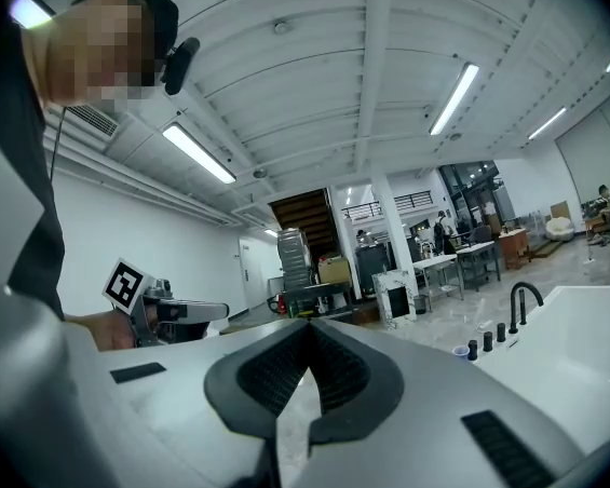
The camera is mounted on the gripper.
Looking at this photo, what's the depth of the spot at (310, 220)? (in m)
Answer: 4.170 m
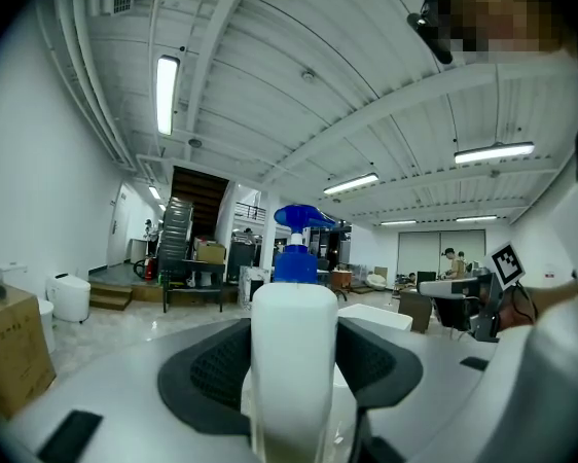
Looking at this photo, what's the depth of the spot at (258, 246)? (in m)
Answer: 4.148 m
